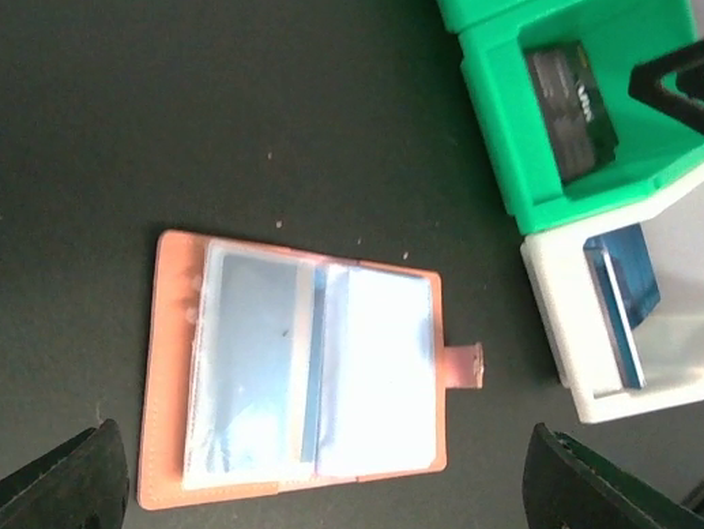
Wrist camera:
Q: Is point (x=97, y=190) less than 370 millimeters from the camera?
A: Yes
Q: How far away from the viewer does point (x=497, y=244) sit? [millimetres] Roughly is fine.
A: 342
Q: Taking point (x=350, y=201) as the reference, how far behind it is point (x=617, y=262) in depth? [millimetres] Roughly is fine.
A: 115
Q: Distance of point (x=567, y=447) from the lens? [millimetres] Roughly is fine.
A: 83
Q: Estimate the camera's range to point (x=612, y=220). [millimetres] Roughly is fine.
A: 297
